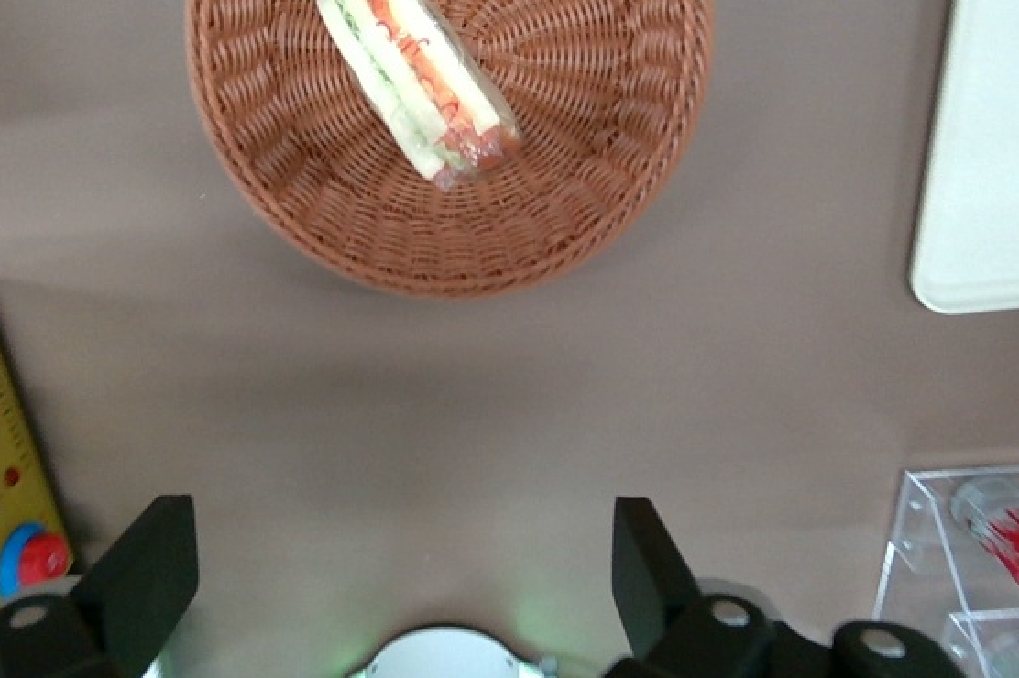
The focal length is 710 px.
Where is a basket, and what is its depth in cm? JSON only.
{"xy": [605, 160], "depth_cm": 45.5}
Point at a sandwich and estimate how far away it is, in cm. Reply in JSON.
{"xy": [416, 61], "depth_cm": 35.9}
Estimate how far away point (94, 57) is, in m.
0.450
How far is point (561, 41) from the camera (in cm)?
43.7
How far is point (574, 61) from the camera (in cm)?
44.3
